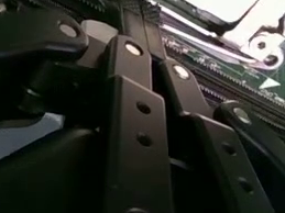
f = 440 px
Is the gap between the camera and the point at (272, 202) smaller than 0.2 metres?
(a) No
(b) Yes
b
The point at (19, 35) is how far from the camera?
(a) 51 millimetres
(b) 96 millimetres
b
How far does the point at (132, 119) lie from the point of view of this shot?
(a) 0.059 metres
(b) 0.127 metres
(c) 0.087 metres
c
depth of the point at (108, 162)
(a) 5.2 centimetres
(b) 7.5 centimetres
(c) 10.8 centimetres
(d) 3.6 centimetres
b
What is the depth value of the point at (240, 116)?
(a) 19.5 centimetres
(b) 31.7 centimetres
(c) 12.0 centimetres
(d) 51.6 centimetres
c
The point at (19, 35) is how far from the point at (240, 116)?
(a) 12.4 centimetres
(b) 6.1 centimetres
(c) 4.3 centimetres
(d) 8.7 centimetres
b
